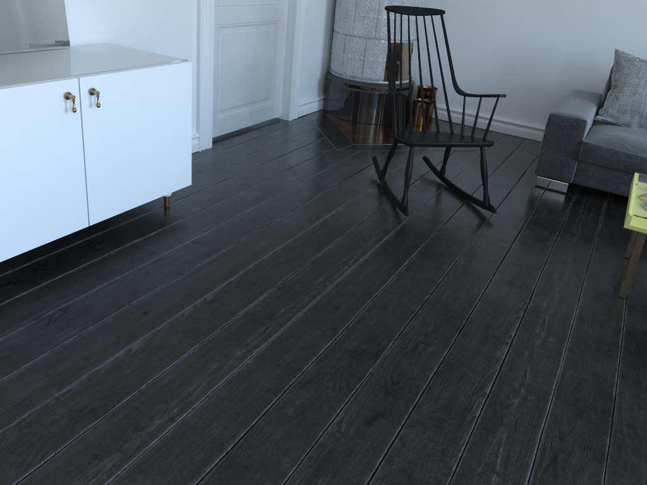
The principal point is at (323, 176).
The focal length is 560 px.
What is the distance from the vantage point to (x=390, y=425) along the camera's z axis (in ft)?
5.19

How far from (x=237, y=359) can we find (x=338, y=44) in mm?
3230

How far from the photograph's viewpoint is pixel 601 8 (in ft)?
13.4

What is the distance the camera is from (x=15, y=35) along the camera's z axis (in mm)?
2332

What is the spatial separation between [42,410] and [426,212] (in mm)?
2034

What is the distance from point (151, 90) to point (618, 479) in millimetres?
2122

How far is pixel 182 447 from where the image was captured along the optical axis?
1452 mm

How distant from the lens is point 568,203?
3.30 metres

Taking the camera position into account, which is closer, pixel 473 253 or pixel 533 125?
pixel 473 253

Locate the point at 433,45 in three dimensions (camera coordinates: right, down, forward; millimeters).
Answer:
(946, -1120, 4776)

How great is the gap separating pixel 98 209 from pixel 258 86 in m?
2.02

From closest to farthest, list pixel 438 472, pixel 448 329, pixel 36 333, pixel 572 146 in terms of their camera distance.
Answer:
pixel 438 472 < pixel 36 333 < pixel 448 329 < pixel 572 146

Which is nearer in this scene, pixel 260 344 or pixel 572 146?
pixel 260 344

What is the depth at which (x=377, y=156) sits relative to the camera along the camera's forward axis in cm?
381

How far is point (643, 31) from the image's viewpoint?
3981mm

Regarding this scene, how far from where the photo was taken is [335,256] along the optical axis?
2462 mm

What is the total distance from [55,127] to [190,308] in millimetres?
820

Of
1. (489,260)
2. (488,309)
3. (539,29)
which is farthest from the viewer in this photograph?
(539,29)

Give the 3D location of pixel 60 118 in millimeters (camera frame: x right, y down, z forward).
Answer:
(-959, -211, 2033)

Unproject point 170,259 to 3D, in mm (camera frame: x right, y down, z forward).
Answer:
(-636, 346, 2320)

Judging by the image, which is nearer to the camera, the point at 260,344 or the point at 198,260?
the point at 260,344

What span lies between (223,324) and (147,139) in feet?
3.07

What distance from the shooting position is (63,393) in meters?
1.59
